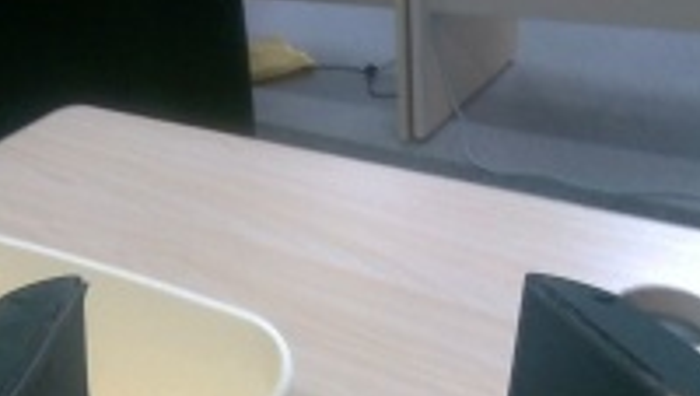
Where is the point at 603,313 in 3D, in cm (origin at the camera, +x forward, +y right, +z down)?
(9.3, 2.9, 1.4)

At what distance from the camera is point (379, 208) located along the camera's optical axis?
51.4 cm

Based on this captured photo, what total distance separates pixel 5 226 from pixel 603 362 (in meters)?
0.52

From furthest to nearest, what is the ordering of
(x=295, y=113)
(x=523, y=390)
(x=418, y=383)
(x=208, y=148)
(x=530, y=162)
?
(x=295, y=113)
(x=530, y=162)
(x=208, y=148)
(x=418, y=383)
(x=523, y=390)

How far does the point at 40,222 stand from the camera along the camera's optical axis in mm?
527

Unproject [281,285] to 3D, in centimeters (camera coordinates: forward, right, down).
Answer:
(44.8, -4.1, 5.2)

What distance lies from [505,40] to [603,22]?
0.61 metres

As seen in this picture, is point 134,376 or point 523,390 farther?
point 134,376

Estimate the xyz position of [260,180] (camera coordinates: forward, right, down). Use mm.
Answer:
(556, -66, -12)

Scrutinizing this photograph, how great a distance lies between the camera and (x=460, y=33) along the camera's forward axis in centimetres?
199.5

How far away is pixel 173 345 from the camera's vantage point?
21.9 centimetres

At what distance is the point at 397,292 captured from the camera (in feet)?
1.43

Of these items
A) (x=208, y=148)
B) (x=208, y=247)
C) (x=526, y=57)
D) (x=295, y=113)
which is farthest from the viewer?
(x=526, y=57)

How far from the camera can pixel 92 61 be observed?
4.298 feet

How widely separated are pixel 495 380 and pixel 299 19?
7.534 ft

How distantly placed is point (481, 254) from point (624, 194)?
1379 mm

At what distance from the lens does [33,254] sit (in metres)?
0.23

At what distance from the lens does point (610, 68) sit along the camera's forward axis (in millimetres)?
2291

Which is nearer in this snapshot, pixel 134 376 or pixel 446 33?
pixel 134 376

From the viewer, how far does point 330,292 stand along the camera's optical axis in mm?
439

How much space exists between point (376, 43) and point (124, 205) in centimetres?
197.0

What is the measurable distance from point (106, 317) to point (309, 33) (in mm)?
2382

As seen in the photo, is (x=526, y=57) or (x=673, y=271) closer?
(x=673, y=271)
